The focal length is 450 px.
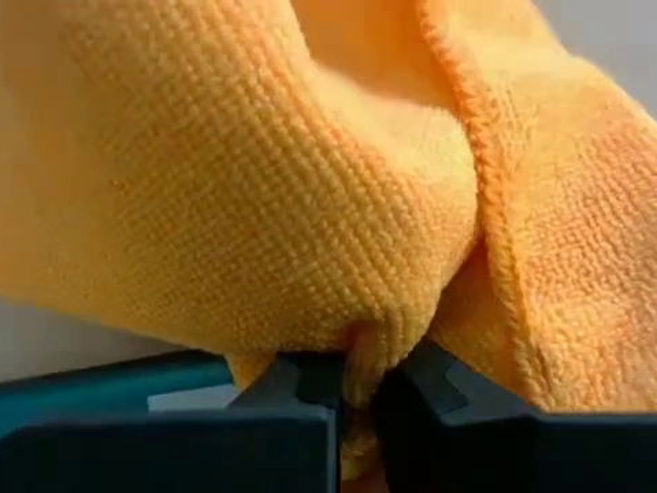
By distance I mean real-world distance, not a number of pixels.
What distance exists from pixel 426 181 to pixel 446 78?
35mm

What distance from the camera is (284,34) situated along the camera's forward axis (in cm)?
6.9

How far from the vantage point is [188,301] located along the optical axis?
84 millimetres

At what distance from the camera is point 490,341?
0.095m

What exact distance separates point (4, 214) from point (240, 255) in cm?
5.9

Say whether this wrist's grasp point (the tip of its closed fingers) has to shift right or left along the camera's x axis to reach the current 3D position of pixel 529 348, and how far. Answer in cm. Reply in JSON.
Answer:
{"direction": "right", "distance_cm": 3.3}

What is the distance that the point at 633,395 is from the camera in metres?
0.100

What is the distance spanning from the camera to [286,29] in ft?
0.228

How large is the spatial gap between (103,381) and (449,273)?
90 mm

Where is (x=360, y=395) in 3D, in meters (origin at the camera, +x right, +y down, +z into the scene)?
(0.006, 0.026, 0.078)

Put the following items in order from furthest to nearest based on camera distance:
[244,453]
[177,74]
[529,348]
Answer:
[529,348] → [177,74] → [244,453]

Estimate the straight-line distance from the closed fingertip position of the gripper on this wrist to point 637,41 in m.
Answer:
0.110

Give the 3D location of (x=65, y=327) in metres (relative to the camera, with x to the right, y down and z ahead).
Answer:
(-0.070, 0.021, 0.115)

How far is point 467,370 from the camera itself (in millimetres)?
71

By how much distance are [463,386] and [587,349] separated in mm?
49

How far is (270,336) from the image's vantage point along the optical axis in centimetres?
8.1

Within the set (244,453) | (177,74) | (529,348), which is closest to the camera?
(244,453)

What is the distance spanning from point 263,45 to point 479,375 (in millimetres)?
61

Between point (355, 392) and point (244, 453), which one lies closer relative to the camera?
point (244, 453)

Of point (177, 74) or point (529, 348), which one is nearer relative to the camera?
point (177, 74)

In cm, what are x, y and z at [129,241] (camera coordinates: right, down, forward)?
(-3.8, -0.1, 8.3)

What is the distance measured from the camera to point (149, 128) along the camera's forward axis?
0.238ft

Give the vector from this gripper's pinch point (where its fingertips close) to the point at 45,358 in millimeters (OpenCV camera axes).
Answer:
(-83, 11, 6)

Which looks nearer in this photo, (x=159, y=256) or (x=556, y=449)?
(x=556, y=449)

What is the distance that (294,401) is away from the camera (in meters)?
0.061
